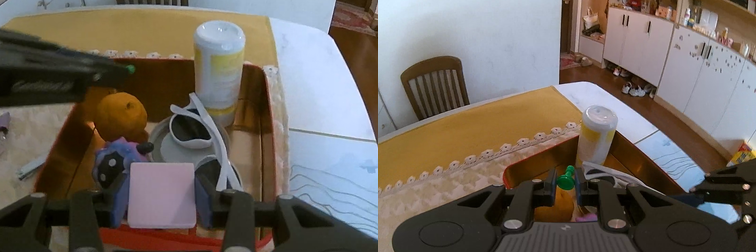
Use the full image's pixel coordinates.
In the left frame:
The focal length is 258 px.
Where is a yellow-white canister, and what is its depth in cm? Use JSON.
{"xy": [219, 67], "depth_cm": 20.7}
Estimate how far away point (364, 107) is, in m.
0.28
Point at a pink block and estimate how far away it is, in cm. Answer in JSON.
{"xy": [162, 195], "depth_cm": 13.2}
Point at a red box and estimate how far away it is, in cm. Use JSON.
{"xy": [267, 105], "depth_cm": 22.3}
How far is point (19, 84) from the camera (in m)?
0.09
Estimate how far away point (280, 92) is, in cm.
30.8
